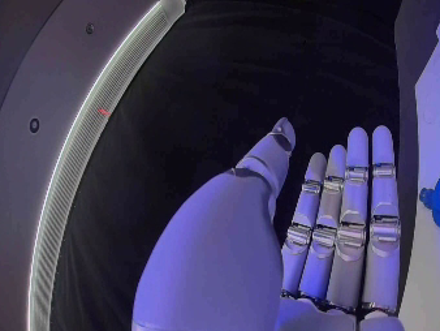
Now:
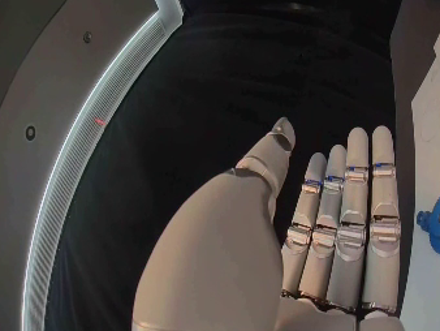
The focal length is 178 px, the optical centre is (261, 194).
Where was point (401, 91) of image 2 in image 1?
[405, 77]
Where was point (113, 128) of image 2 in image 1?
[117, 118]
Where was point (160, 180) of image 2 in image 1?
[165, 167]
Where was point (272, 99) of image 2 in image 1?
[276, 85]
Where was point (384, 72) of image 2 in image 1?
[388, 59]
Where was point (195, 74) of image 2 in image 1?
[199, 62]
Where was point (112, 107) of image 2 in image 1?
[115, 97]
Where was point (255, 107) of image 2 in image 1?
[259, 93]
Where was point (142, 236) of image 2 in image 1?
[147, 223]
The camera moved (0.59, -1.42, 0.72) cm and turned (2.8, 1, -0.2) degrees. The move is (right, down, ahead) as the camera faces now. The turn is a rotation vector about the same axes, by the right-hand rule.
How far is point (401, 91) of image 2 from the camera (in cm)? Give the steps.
In image 1: (405, 77)
Lens distortion: too large to triangulate
Estimated depth ≈ 31.3 cm
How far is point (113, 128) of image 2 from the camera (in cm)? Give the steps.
In image 1: (117, 118)
Lens distortion: too large to triangulate
Estimated depth ≈ 99.4 cm
